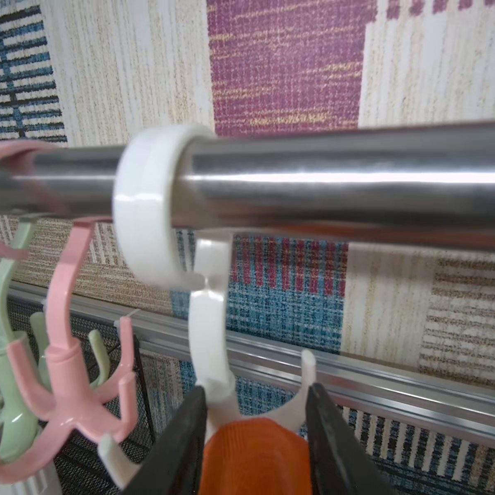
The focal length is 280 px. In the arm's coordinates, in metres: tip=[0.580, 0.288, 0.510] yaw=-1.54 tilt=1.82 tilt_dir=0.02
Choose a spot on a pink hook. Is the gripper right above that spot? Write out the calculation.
Pink hook: at (70, 408)
Going straight down, the gripper lands at: (258, 411)
Gap right in the picture ≈ -0.081 m
Gap up in the picture ≈ 0.021 m
Picture right, in the arm's axes = (cos(yaw), sin(yaw)) = (cos(-1.54), sin(-1.54)) = (0.031, -1.000)
Picture up, in the arm's axes = (-sin(yaw), cos(yaw)) = (1.000, 0.031)
Move = gap right × picture right + gap up × picture up = -0.081 × (0.031, -1.000) + 0.021 × (1.000, 0.031) = (0.018, 0.082) m
Goal = tip + move = (0.580, 0.288) + (0.018, 0.082) = (0.598, 0.370) m
Distance to move = √(0.018² + 0.082²) = 0.084 m
Lined up (within 0.02 m)? 0.084 ≥ 0.02, so no
